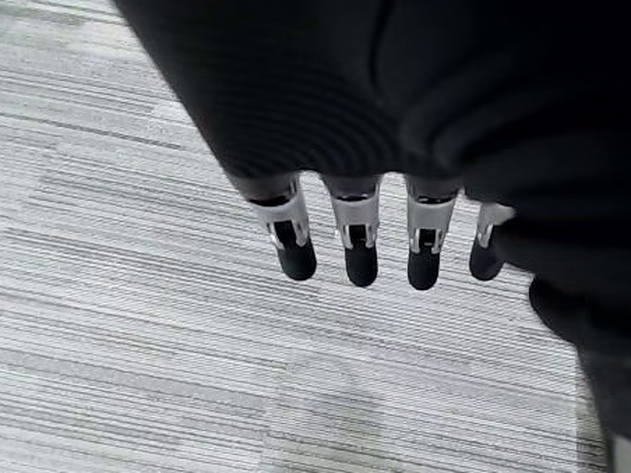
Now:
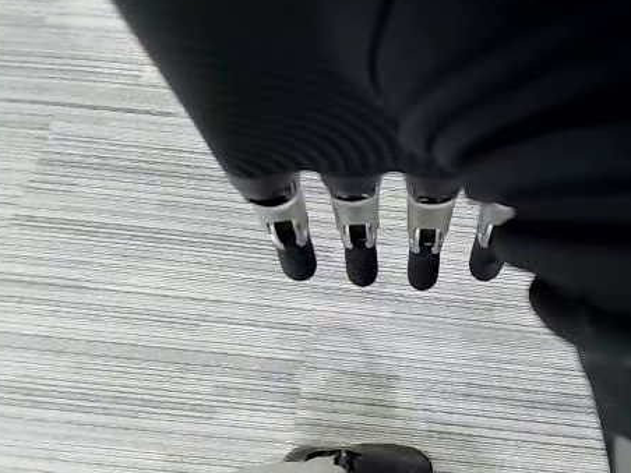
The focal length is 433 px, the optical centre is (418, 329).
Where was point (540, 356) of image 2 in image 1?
[514, 414]
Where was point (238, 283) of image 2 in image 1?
[221, 316]
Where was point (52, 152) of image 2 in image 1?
[55, 171]
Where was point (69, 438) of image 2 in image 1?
[25, 458]
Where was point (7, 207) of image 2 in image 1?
[3, 220]
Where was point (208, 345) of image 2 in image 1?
[182, 374]
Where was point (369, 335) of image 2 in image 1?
[346, 378]
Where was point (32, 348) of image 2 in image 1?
[3, 361]
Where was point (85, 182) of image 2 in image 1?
[85, 203]
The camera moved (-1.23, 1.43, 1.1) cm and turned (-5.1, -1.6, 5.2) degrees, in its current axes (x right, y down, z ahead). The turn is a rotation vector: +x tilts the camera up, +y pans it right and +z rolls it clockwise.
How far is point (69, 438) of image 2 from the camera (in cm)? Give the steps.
In image 1: (25, 458)
Lens distortion: small
Corrected for the turn = (25, 458) rotated by (5.1, 1.6, -5.2) degrees = (67, 447)
Shift in y = 447 − 438 = 9 px, too small to triangulate
Depth ≈ 53.1 cm
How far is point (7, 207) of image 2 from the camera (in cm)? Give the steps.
In image 1: (3, 220)
Lens distortion: small
Corrected for the turn = (3, 220) rotated by (5.1, 1.6, -5.2) degrees = (7, 219)
Shift in y = 219 − 207 = 12 px
Pixels from centre = 219 − 329 = -110 px
Depth = (focal length × move down − pixels from centre × move ahead) ÷ shift = (433 × 1.43 − (-110) × 1.1) ÷ 12 = (619.19 − (-121)) ÷ 12 = 740.19 ÷ 12 = 61.7 cm
